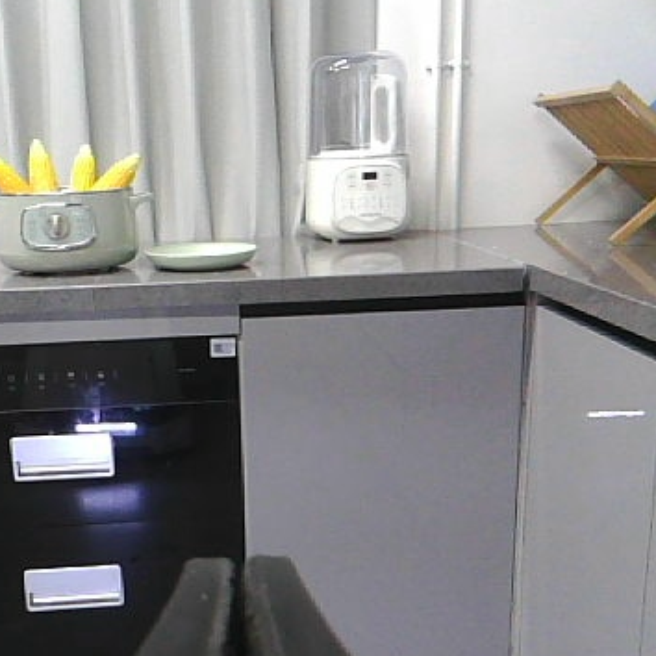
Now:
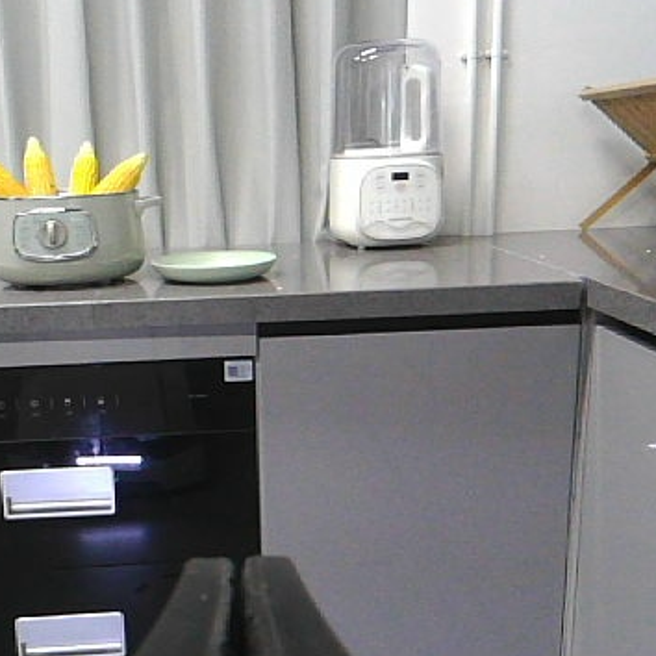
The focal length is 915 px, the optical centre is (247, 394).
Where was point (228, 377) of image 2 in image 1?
[214, 353]
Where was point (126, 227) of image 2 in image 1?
[122, 220]
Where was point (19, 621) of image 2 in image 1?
[27, 573]
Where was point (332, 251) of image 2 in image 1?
[309, 244]
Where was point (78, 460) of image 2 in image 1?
[80, 427]
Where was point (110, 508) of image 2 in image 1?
[109, 471]
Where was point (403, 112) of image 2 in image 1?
[372, 117]
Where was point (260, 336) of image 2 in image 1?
[242, 316]
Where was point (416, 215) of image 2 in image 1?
[384, 211]
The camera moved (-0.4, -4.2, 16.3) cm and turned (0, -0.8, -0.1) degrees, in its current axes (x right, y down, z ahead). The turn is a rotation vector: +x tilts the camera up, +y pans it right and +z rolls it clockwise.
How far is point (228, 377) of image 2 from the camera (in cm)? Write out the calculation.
Match in image 1: (214, 353)
Lens distortion: small
Corrected for the turn = (214, 353) rotated by (0, 0.8, 0.1) degrees = (227, 353)
Disparity in y = 353 − 377 = -24 px
Pixels from centre = 353 − 394 = -41 px
Depth = (focal length × move down − pixels from centre × move ahead) / disparity = (915 × (-4.2) − (-41) × 16.3) / (-24) = (-3843 − (-668.3)) / (-24) = -3174.7 / (-24) = 132.3 cm
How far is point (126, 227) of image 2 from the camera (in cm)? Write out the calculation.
Match in image 1: (122, 220)
Lens distortion: small
Corrected for the turn = (122, 220) rotated by (0, 0.8, 0.1) degrees = (135, 220)
Disparity in x = 135 − 126 = 9 px, too small to triangulate
Depth by eye ≈ 138.8 cm
